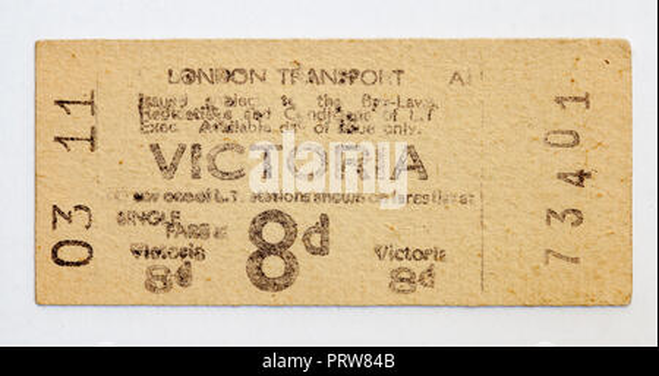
the aged yellowed ticket at column 334, row 171 longest visible dimension (cm)	5.7
